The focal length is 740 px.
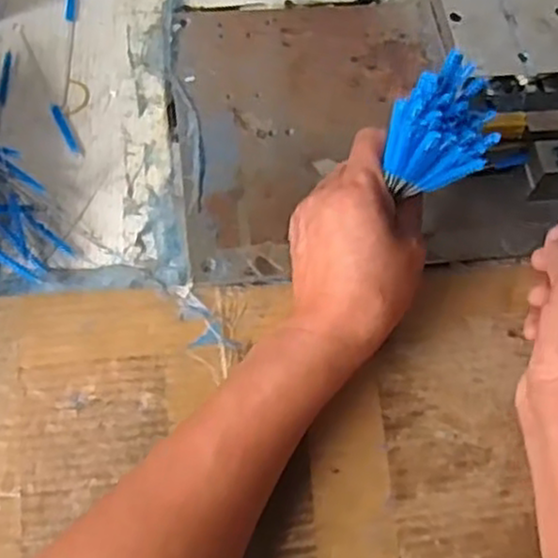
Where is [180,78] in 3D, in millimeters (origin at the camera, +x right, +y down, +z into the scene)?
(-72, -147, 528)

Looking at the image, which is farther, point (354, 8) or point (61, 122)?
point (354, 8)

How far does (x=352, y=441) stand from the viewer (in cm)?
44.0

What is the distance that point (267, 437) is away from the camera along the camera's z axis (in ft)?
1.271

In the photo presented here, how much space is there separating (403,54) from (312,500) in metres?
0.329

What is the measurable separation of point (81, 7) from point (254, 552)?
0.409 m

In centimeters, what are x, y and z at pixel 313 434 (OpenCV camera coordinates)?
(2.0, 8.9, 44.0)

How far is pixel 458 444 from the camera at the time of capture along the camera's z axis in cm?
44.3

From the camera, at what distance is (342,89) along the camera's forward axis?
0.536 metres

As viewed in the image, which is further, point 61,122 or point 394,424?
point 61,122

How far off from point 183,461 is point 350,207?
6.22 inches

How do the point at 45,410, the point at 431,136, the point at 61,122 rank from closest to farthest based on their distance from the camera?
the point at 431,136 → the point at 45,410 → the point at 61,122

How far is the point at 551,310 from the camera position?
40.7 centimetres

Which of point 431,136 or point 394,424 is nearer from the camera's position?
point 431,136

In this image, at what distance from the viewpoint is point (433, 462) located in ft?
1.437

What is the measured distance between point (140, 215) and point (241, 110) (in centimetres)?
10.6

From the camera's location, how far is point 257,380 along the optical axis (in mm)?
399

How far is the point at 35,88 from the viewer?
526 mm

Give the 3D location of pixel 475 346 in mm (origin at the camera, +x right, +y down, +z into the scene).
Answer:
(124, 41, 471)

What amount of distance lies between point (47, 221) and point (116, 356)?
104 mm

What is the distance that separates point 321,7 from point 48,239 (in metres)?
0.276

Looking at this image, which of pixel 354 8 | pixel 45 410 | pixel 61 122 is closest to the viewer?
pixel 45 410

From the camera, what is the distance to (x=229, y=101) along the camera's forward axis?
0.523 meters
